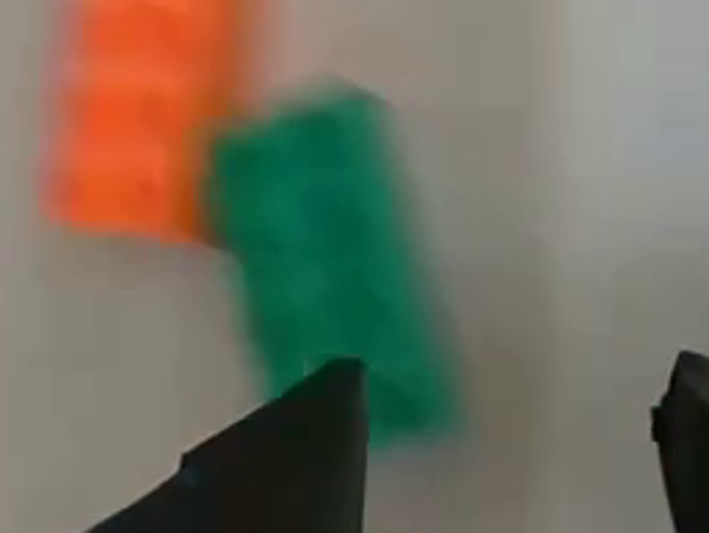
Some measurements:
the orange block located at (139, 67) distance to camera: 6.8 in
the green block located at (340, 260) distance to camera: 6.2 in
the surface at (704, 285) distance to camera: 6.0 in
